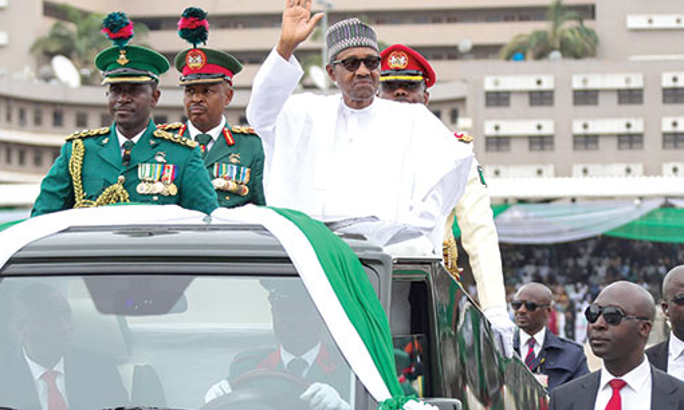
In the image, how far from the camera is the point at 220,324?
4.74 meters

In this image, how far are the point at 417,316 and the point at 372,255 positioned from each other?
0.35 m

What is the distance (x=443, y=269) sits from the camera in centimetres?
543

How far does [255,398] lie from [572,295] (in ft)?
147

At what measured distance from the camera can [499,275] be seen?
807 centimetres

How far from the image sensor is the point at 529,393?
6.69 meters

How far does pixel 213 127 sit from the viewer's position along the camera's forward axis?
316 inches

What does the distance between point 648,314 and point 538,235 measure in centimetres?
3679

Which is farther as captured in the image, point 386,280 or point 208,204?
point 208,204

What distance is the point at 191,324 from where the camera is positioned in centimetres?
474

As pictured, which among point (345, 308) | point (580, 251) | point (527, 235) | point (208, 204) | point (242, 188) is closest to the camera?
point (345, 308)

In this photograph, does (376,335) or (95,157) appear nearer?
(376,335)

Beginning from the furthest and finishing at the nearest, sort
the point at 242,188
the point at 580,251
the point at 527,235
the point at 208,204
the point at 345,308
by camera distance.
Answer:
the point at 580,251 → the point at 527,235 → the point at 242,188 → the point at 208,204 → the point at 345,308

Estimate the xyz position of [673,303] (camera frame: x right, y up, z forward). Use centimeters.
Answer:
(132, -39, 602)

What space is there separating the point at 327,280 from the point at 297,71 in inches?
70.8

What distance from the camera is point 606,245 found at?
179 ft

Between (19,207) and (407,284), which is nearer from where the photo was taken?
(407,284)

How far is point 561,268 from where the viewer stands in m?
53.3

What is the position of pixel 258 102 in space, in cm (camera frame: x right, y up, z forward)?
(-36, 44, 648)

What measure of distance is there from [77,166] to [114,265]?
192 centimetres

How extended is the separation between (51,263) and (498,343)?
2.34 metres

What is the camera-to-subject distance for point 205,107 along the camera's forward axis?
795 cm

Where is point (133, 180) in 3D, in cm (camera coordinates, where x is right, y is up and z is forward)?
(-92, 11, 662)
